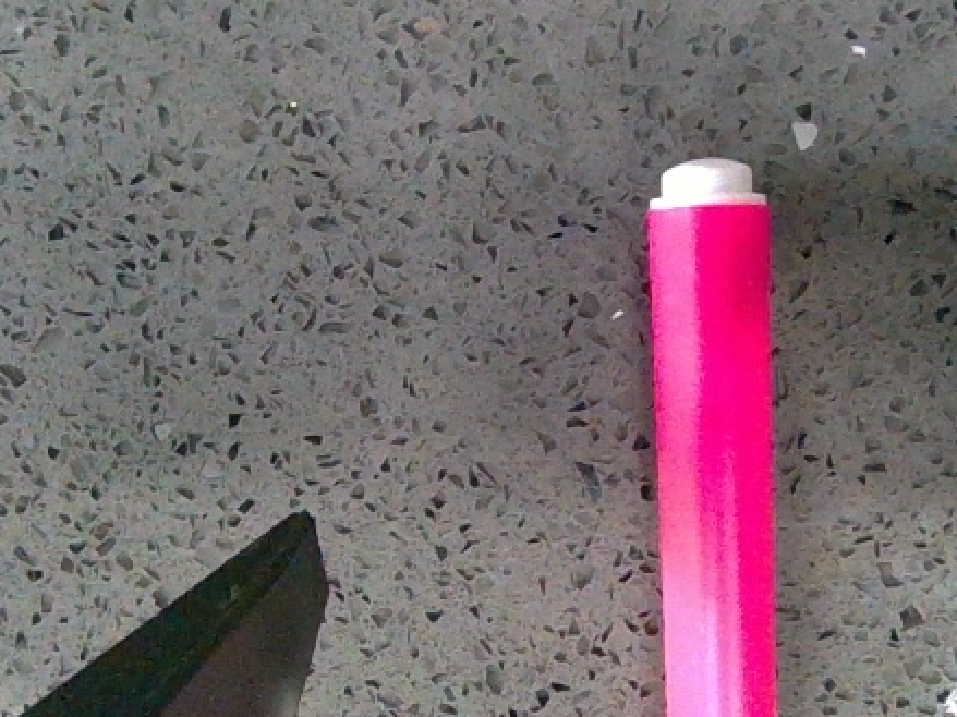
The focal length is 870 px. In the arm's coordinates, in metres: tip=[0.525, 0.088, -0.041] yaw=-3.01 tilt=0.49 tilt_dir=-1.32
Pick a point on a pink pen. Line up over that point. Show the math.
Pink pen: at (709, 219)
Where the gripper would land: (662, 515)
Offset right in the image: about 0.005 m
Offset up in the image: about 0.039 m
Image right, in the arm's axes = (cos(yaw), sin(yaw)) = (cos(-3.01), sin(-3.01)) = (-0.991, -0.131)
Image up, in the arm's axes = (-sin(yaw), cos(yaw)) = (0.131, -0.991)
Move = offset right * image right + offset up * image up = 0.005 * (-0.991, -0.131) + 0.039 * (0.131, -0.991) = (0.000, -0.039) m
Goal = tip + move = (0.525, 0.088) + (0.000, -0.039) = (0.525, 0.049) m
Distance to move = sqrt(0.000^2 + (-0.039)^2) = 0.039 m
Lined up already (within 0.02 m)? 0.039 >= 0.02, so no
